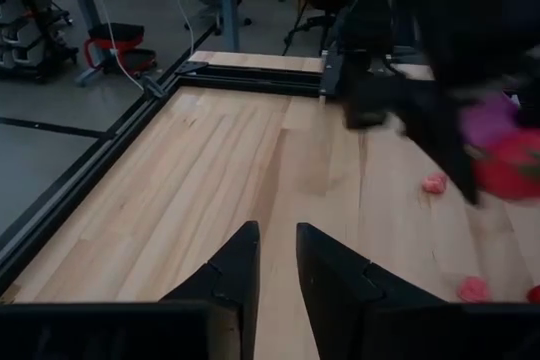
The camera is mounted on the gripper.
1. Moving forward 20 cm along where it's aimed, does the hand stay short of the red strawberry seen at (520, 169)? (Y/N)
N
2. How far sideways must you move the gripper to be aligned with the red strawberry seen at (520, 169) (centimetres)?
right by 15.9 cm
